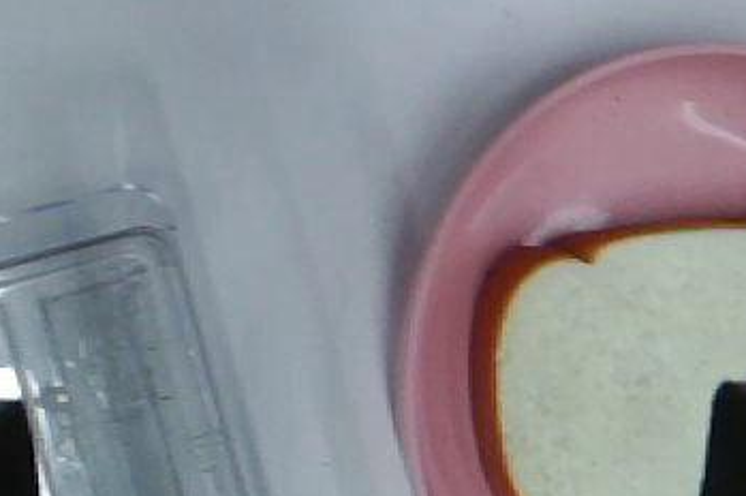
**Does the orange-brown crust @ (x=514, y=264) appear on the right-hand side relative to the gripper? Write 1 for yes and 0 for no.**
1

**Does the slice @ (x=610, y=334) appear on the right-hand side relative to the gripper? Write 1 for yes and 0 for no.**
1

**Does the plate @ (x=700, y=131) appear on the right-hand side relative to the gripper? Write 1 for yes and 0 for no.**
1

